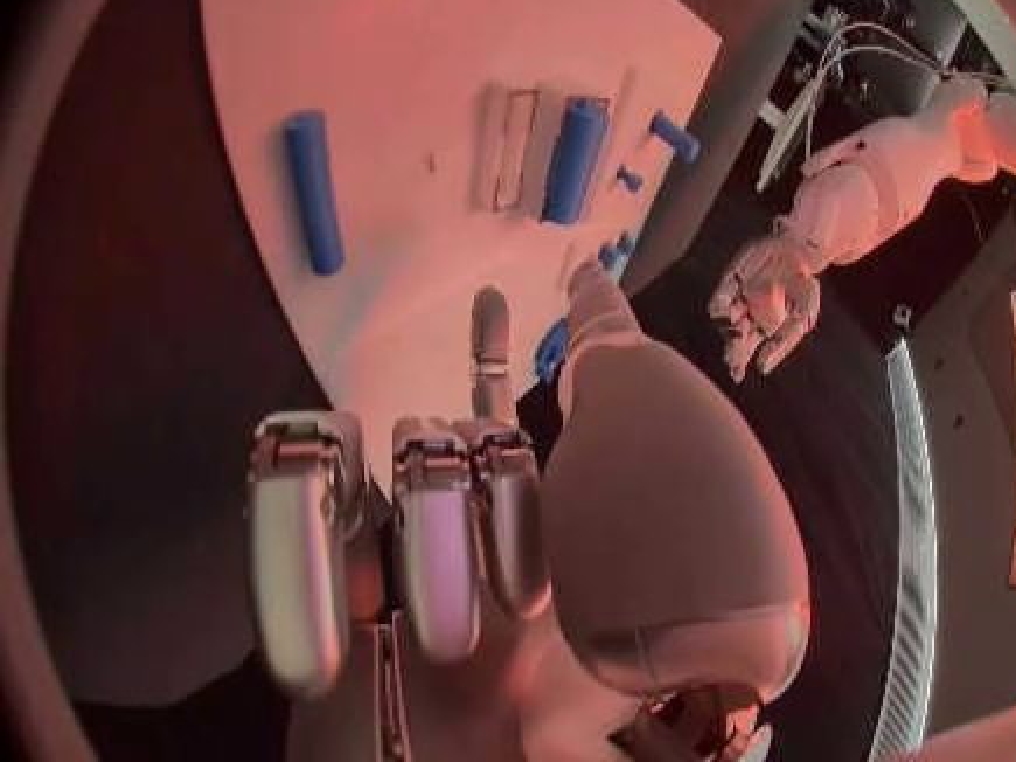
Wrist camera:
### Quick question, how long is the thick blue cylinder near <585, 120>?
approx. 6.0 cm

